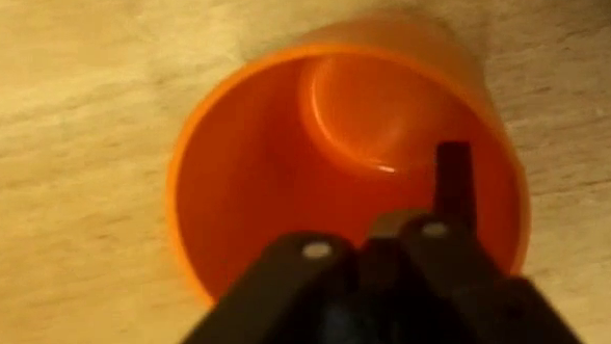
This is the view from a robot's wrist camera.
Query: Which has the larger distance to the camera, the cup @ 245,179 or pixel 180,308? Tell me briefly.
Result: Pixel 180,308 is further away.
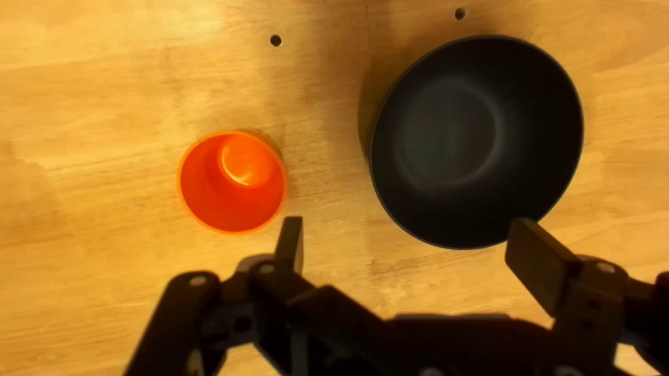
Query: Which has the larger distance to the camera, pixel 141,308 or pixel 566,337? Tell me briefly.
Result: Pixel 141,308 is further away.
